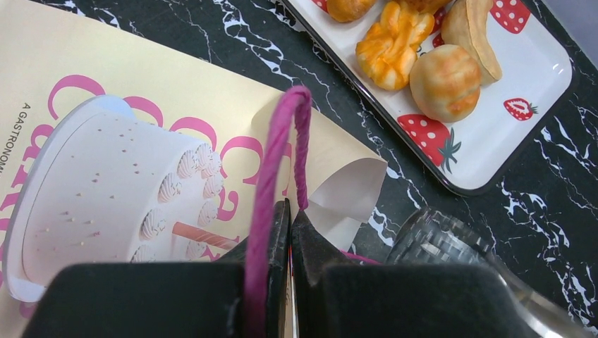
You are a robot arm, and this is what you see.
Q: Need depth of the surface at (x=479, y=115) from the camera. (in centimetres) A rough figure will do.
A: 36 centimetres.
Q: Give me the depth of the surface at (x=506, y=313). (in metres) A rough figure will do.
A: 0.03 metres.
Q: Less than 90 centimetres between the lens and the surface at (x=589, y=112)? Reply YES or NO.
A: YES.
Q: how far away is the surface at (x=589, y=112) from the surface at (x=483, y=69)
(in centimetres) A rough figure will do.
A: 20 centimetres.
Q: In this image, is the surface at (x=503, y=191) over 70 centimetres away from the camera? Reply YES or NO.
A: NO.
